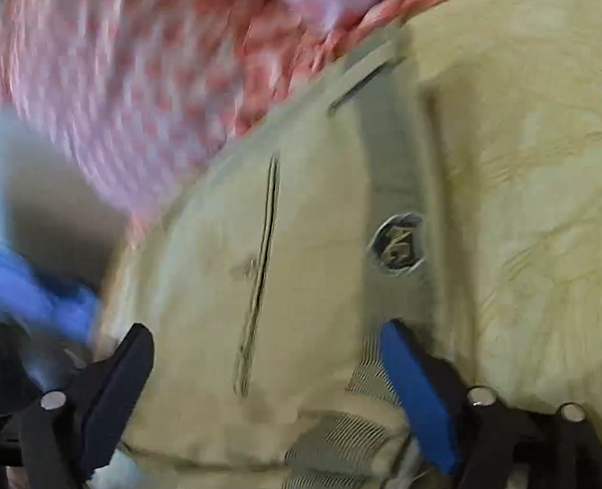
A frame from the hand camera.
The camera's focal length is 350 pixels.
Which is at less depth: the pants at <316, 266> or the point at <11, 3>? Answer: The pants at <316, 266>
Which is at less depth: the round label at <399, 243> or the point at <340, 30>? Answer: The round label at <399, 243>
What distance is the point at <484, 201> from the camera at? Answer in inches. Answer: Approx. 4.4 in
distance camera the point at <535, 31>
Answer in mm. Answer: Approx. 108 mm
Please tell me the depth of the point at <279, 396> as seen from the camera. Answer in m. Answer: Approx. 0.139 m
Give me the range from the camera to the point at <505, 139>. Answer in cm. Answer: Approx. 11.1 cm
